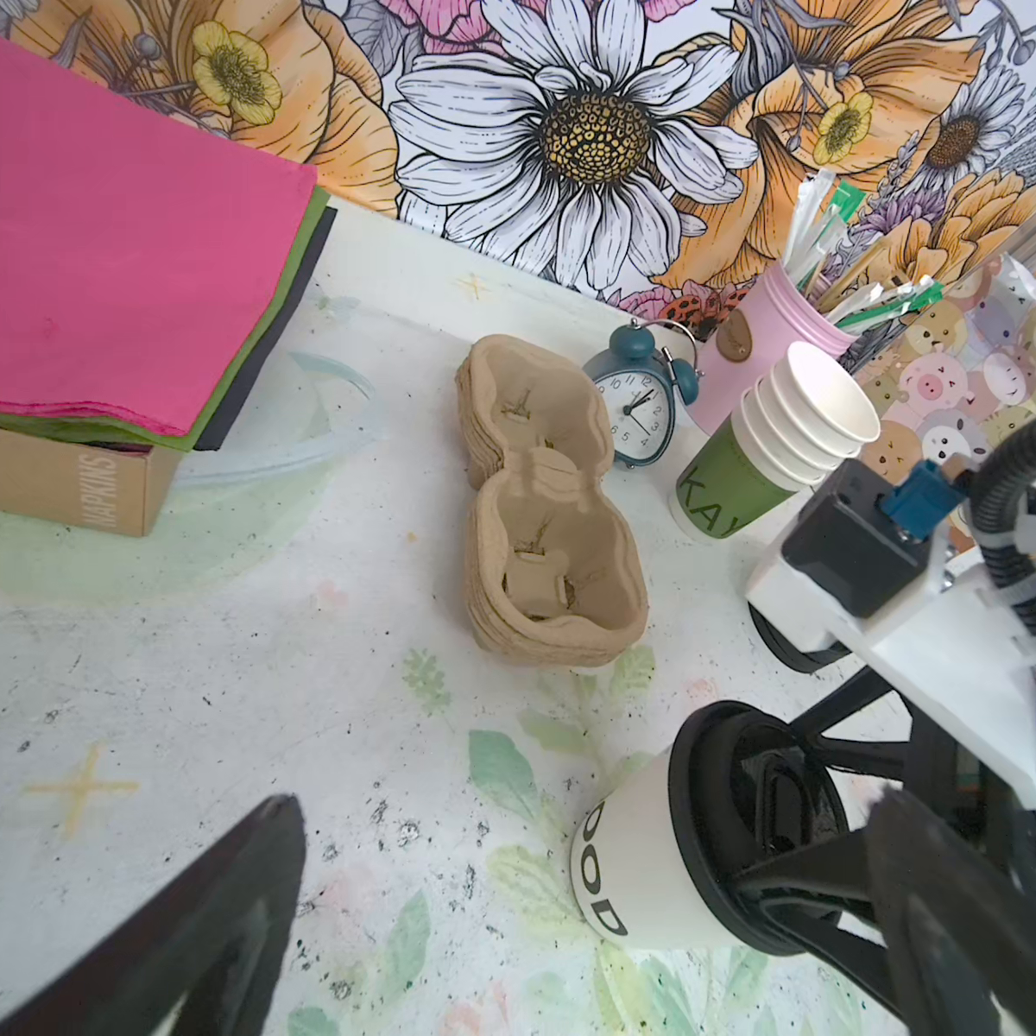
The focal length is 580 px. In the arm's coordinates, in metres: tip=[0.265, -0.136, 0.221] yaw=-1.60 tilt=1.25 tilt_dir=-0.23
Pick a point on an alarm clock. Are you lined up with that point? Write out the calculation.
Alarm clock: pixel (636, 375)
Spot straight below the gripper: (304, 970)
Error right in the picture ≈ 0.126 m
Error up in the picture ≈ 0.350 m
Picture right, in the arm's axes = (cos(yaw), sin(yaw)) = (cos(-1.60), sin(-1.60)) = (-0.029, -1.000)
Picture up, in the arm's axes = (-sin(yaw), cos(yaw)) = (1.000, -0.029)
Move = error right × picture right + error up × picture up = 0.126 × (-0.029, -1.000) + 0.350 × (1.000, -0.029) = (0.346, -0.136) m
Target = tip + move = (0.265, -0.136) + (0.346, -0.136) = (0.611, -0.272) m
Length of the move = √(0.346² + (-0.136)²) = 0.372 m
Lined up (within 0.02 m)? 0.372 ≥ 0.02, so no
